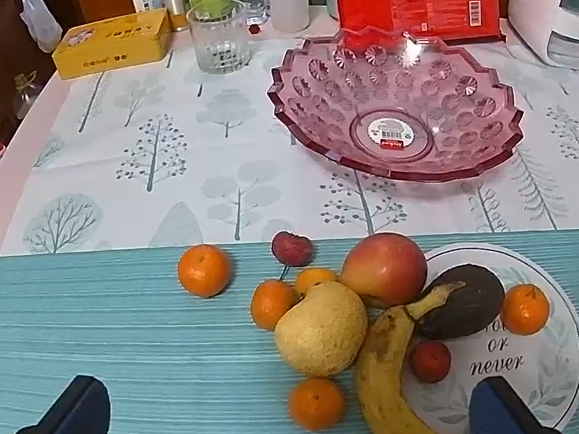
Edge to edge, the red apple at (385,267) spans 6.4 cm.
The distance from the banana at (389,416) to the red apple at (385,267) is 11.1 cm.
The camera sees the red apple at (385,267) at a depth of 32.9 cm.
